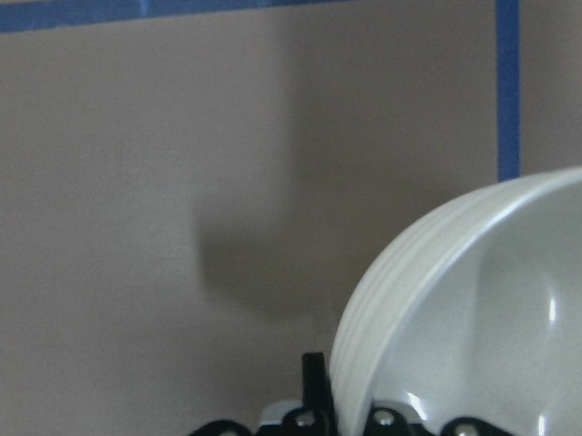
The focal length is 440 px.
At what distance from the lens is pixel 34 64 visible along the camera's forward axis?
0.165 meters

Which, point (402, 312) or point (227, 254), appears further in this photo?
point (227, 254)

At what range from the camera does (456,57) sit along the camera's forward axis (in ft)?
0.582

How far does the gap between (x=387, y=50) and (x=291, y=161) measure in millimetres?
57

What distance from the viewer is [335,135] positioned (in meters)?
0.178

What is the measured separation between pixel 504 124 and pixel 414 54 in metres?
0.049

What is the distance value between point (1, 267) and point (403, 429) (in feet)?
0.528

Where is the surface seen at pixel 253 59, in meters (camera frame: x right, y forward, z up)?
(-0.014, 0.171, 0.061)

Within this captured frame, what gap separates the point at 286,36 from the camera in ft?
0.560

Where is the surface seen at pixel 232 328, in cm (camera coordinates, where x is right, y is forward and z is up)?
(-2.5, 18.9, -4.7)

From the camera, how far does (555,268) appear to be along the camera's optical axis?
17.8cm

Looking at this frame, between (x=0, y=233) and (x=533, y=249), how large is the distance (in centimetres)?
21.0

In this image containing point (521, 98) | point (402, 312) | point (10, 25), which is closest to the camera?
point (402, 312)

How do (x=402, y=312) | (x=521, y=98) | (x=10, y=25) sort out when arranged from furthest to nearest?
(x=521, y=98) > (x=10, y=25) > (x=402, y=312)

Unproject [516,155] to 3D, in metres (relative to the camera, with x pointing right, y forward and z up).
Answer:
(0.096, 0.187, 0.027)

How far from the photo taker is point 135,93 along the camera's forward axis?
0.170 m

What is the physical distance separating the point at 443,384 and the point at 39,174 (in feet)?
0.605

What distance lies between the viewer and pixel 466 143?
184 millimetres

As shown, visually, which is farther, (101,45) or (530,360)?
(530,360)

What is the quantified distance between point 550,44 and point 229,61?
13.0 centimetres

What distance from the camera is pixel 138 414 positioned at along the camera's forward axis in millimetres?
192

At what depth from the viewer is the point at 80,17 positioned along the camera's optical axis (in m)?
0.164

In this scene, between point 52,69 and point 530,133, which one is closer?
point 52,69
